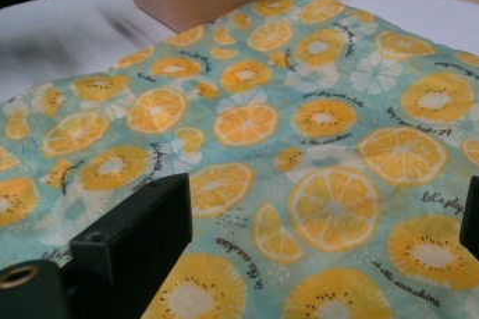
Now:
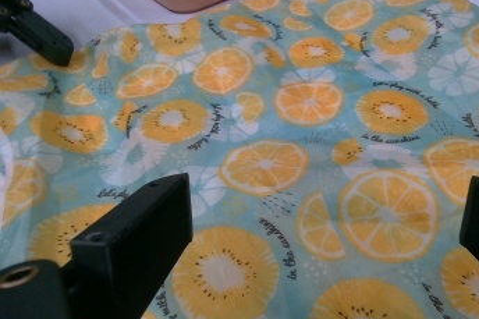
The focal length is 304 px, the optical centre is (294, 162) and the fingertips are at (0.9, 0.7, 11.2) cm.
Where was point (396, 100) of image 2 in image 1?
[326, 108]
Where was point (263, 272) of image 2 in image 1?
[231, 289]
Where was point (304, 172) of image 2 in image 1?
[250, 184]
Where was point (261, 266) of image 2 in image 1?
[227, 285]
